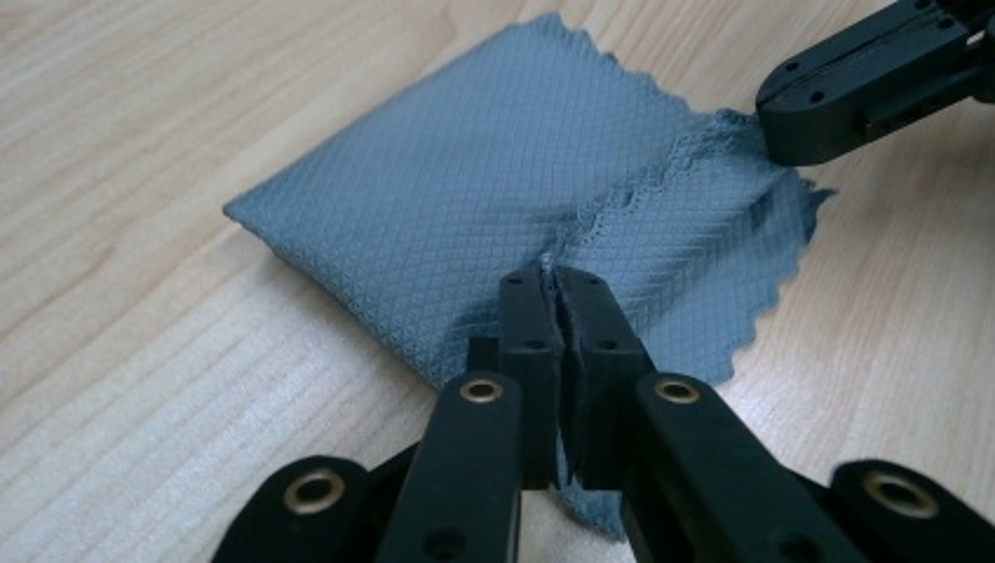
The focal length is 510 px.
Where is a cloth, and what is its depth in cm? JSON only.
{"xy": [529, 160], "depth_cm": 14.2}
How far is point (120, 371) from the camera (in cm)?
11.5
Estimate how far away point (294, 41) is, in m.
0.170
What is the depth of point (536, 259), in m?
0.113
